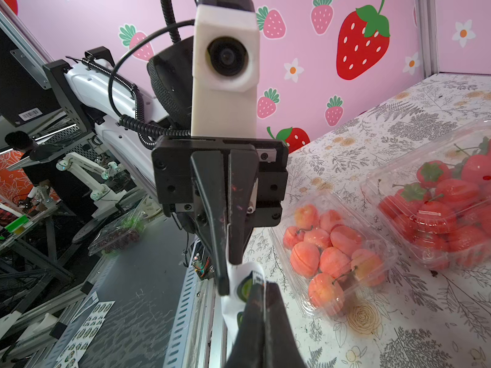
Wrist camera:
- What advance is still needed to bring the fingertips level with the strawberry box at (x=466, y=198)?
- About 0.154 metres
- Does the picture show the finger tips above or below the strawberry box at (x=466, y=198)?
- Below
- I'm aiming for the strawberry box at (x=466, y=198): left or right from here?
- Right
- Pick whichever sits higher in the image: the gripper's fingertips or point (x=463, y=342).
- The gripper's fingertips
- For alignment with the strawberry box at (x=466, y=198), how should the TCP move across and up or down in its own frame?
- 0.245 metres to the right / 0.042 metres down
